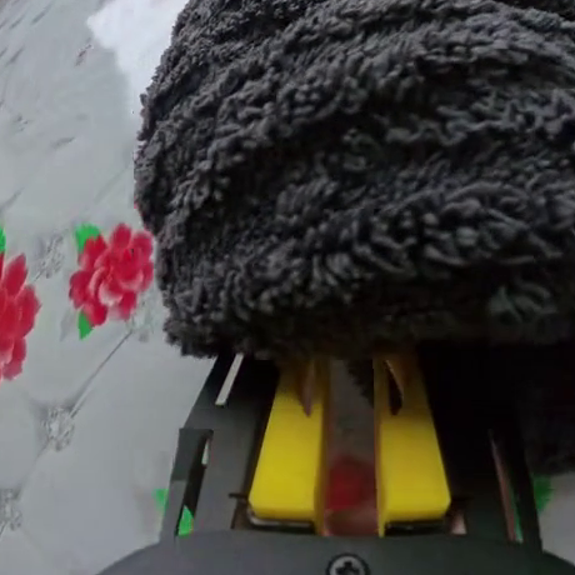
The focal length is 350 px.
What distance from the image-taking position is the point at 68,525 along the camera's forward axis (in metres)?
0.231

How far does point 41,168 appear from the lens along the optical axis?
0.338 metres

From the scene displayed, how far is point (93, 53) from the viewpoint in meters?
0.385

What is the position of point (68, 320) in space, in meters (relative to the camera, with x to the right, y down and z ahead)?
(-0.192, 0.027, 0.276)

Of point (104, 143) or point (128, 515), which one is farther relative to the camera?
point (104, 143)

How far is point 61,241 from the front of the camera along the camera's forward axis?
0.983 feet

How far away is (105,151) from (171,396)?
0.247 metres

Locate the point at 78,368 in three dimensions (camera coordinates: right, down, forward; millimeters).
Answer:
(-175, 64, 262)

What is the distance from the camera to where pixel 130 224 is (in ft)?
0.937

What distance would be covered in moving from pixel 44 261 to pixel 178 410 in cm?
20.4

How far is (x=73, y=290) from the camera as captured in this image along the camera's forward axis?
0.282 meters

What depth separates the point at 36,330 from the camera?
0.282 m

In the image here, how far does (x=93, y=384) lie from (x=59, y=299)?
0.087 m

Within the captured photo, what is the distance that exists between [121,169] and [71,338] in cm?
15.7

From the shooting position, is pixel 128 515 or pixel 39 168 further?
pixel 39 168

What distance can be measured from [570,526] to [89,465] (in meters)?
0.359

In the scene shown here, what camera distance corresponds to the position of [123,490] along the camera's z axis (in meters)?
0.229

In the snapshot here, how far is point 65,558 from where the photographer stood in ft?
0.736

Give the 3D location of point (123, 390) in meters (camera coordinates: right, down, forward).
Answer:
(-0.127, 0.077, 0.248)

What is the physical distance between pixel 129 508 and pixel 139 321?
0.143m
